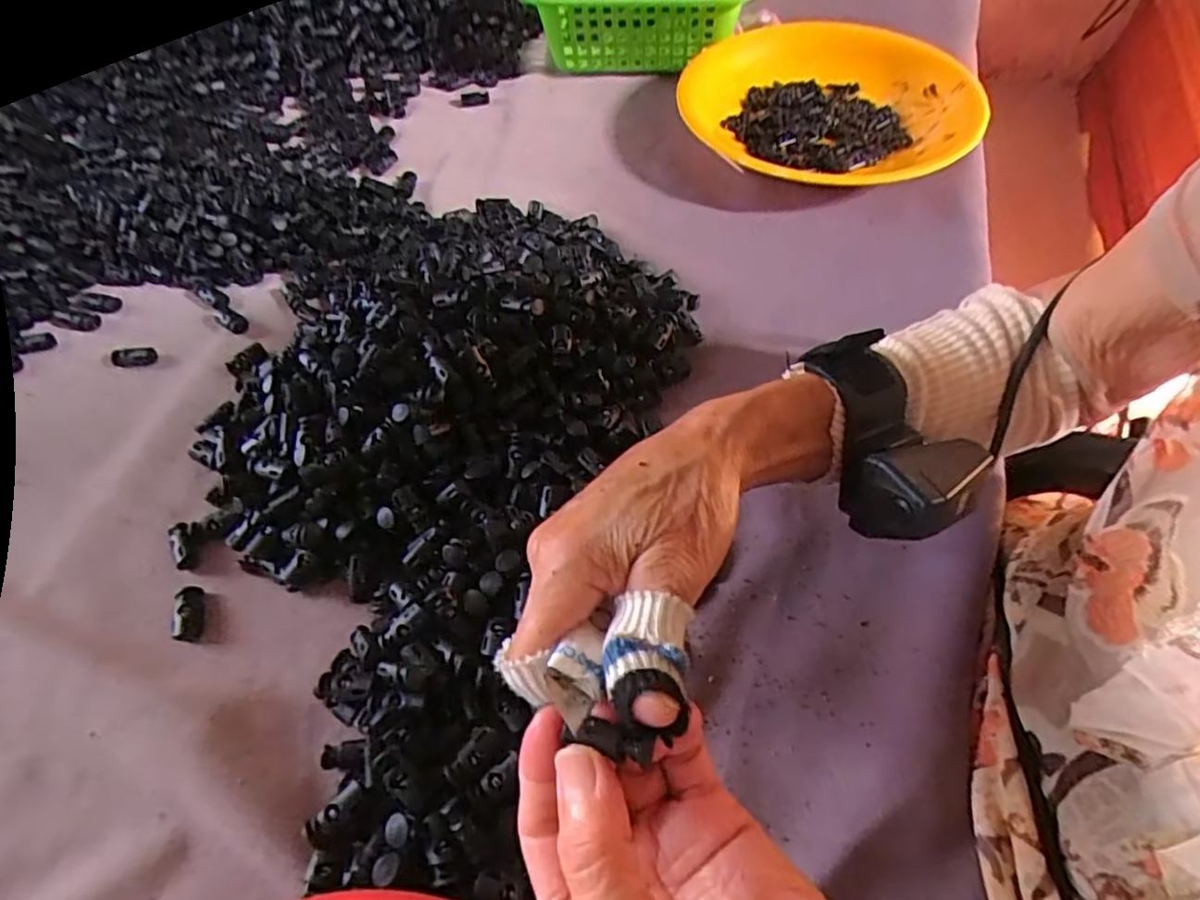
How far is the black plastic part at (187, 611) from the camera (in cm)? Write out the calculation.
Edges: (193, 585), (185, 642)
Physical size ~ 3.0 cm
Size in pixels = sqrt((193 - 185)**2 + (642 - 585)**2) = 58 px
Focal length ~ 620 px
Distance from the camera = focal length * physical size / size in pixels = 620 * 3.0 / 58 = 32.1 cm
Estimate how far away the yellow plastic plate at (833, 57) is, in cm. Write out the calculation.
Edges: (676, 108), (990, 108)
Physical size ~ 27.1 cm
Size in pixels = 990 - 676 = 314 px
Distance from the camera = focal length * physical size / size in pixels = 620 * 27.1 / 314 = 53.5 cm
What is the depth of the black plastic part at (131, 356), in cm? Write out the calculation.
Edges: (109, 359), (158, 356)
Physical size ~ 3.5 cm
Size in pixels = sqrt((158 - 109)**2 + (359 - 356)**2) = 49 px
Distance from the camera = focal length * physical size / size in pixels = 620 * 3.5 / 49 = 44.3 cm
